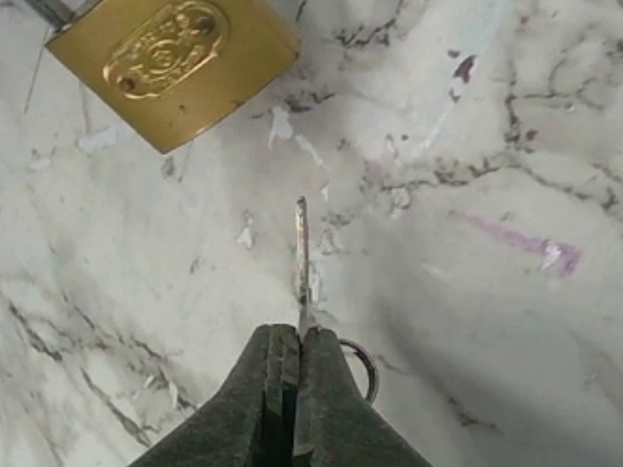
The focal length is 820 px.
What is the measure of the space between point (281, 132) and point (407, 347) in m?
0.055

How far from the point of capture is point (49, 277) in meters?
0.243

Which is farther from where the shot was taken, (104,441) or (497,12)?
(104,441)

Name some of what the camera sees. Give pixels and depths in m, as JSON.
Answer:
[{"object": "thin silver key", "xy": [298, 258], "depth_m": 0.180}, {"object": "padlock", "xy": [172, 36], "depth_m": 0.146}]

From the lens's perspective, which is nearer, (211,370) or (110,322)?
(211,370)

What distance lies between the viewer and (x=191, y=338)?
0.672 ft

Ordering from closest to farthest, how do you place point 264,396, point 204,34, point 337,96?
point 264,396 → point 204,34 → point 337,96

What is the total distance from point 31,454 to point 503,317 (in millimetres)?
171

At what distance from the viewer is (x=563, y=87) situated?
14.0 cm

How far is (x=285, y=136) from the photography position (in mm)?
181

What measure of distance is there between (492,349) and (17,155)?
16.4 centimetres

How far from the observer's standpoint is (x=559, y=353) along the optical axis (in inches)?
5.63

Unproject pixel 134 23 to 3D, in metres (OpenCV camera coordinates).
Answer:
(-0.031, -0.037, 0.145)

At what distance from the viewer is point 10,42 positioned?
0.817ft

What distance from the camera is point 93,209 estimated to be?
0.747ft

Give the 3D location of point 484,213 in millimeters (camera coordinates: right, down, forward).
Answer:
(32, -4, 151)

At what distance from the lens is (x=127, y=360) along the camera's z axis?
0.222 m

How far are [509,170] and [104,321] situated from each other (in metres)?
0.128
